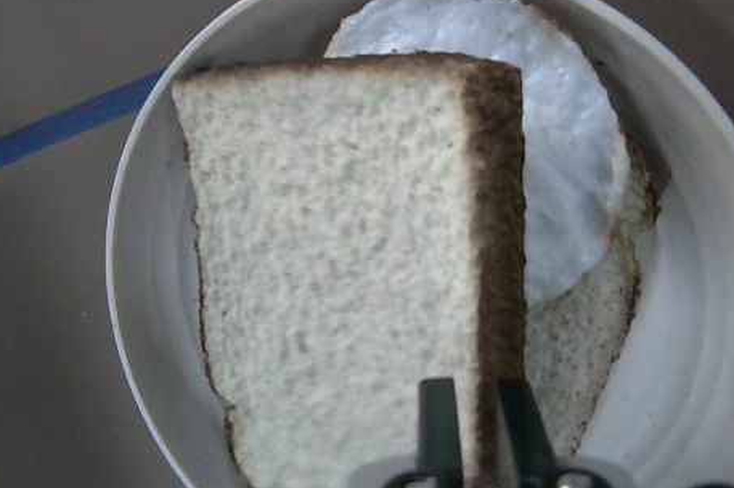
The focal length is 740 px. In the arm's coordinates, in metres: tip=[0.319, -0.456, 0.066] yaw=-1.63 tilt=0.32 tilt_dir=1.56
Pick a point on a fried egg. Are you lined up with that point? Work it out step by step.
Fried egg: pixel (553, 127)
Spot straight below the gripper: (482, 415)
Offset right in the picture ≈ 0.011 m
Offset up in the picture ≈ 0.063 m
Picture right, in the arm's axes = (cos(yaw), sin(yaw)) = (cos(-1.63), sin(-1.63)) = (-0.059, -0.998)
Picture up, in the arm's axes = (-sin(yaw), cos(yaw)) = (0.998, -0.059)
Move = offset right × picture right + offset up × picture up = 0.011 × (-0.059, -0.998) + 0.063 × (0.998, -0.059) = (0.062, -0.015) m
Goal = tip + move = (0.319, -0.456) + (0.062, -0.015) = (0.381, -0.471) m
Length of the move = √(0.062² + (-0.015)²) = 0.064 m
Lined up (within 0.02 m)? 0.064 ≥ 0.02, so no
